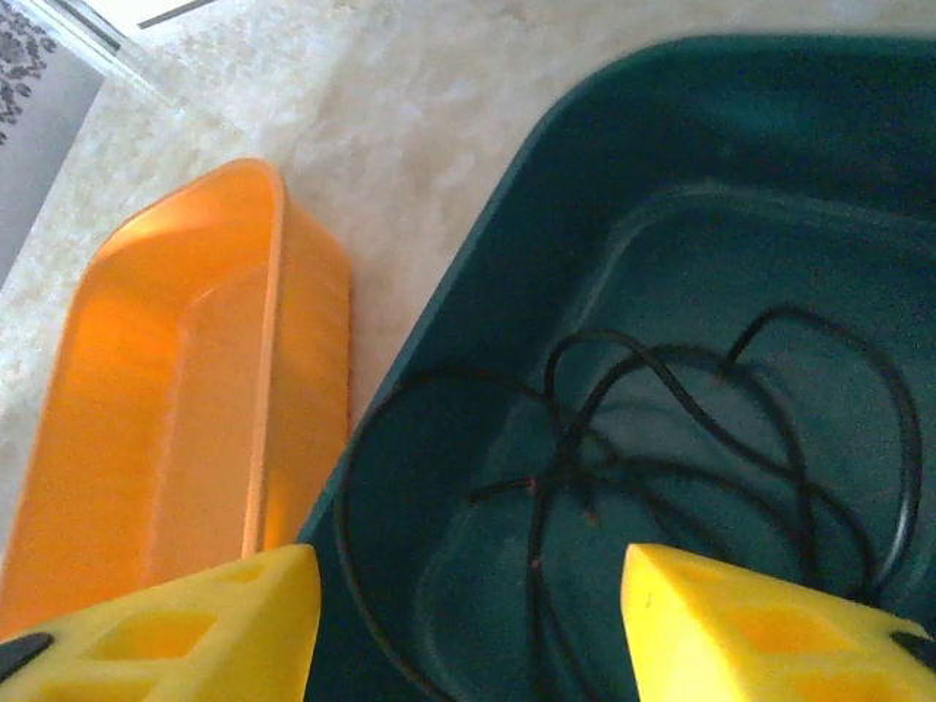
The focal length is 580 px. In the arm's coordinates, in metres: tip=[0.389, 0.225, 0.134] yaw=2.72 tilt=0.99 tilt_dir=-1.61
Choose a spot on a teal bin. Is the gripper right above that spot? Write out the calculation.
Teal bin: pixel (439, 351)
Where the gripper would land: (649, 598)
Gap right in the image: about -0.046 m
Gap up in the image: about 0.076 m
Image right, in the arm's axes = (cos(yaw), sin(yaw)) = (cos(2.72), sin(2.72)) = (-0.912, 0.409)
Image up, in the arm's axes = (-sin(yaw), cos(yaw)) = (-0.409, -0.912)
Move = gap right * image right + gap up * image up = -0.046 * (-0.912, 0.409) + 0.076 * (-0.409, -0.912) = (0.011, -0.088) m
Goal = tip + move = (0.389, 0.225) + (0.011, -0.088) = (0.400, 0.137) m
Distance to move = sqrt(0.011^2 + (-0.088)^2) = 0.089 m
Lined up (within 0.02 m)? 0.089 >= 0.02, so no
